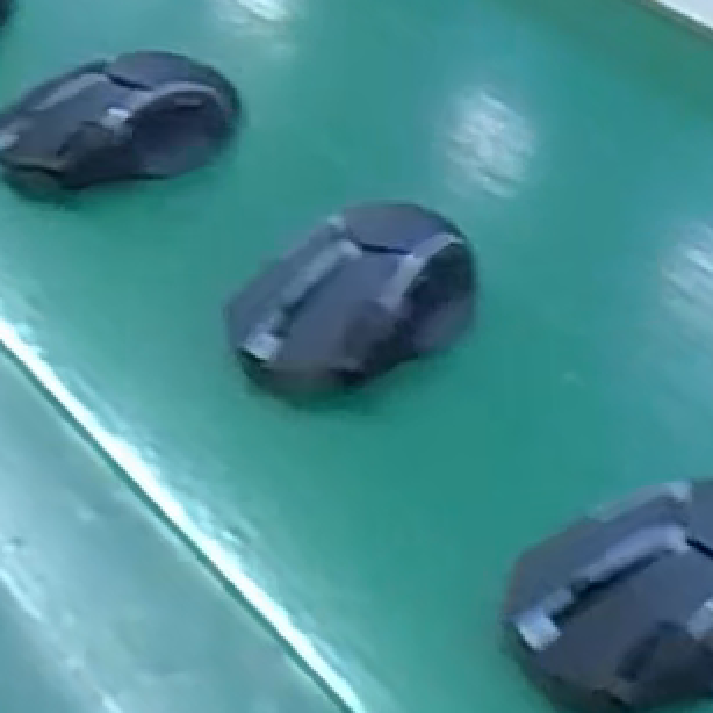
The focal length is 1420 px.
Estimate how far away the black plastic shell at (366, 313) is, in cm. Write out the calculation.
Opposite edges: (232, 352), (470, 245)
True size ≈ 10.1 cm
Size in pixels = sqrt((470 - 232)^2 + (352 - 245)^2) = 261 px
Depth = focal length * true size / size in pixels = 1420 * 10.1 / 261 = 55.0 cm
